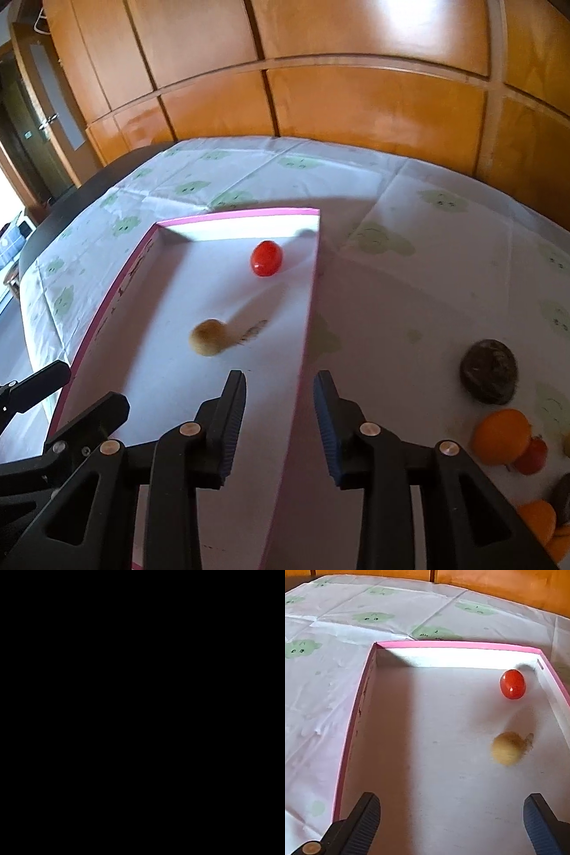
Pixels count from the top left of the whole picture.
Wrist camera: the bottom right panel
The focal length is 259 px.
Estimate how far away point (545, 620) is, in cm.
40.6
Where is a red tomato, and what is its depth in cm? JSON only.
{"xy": [513, 685], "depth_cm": 24.0}
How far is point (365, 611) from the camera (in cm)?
36.7
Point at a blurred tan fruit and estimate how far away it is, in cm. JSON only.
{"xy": [507, 749], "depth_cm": 18.5}
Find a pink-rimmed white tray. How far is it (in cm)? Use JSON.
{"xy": [352, 723], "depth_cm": 18.2}
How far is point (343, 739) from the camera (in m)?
0.20
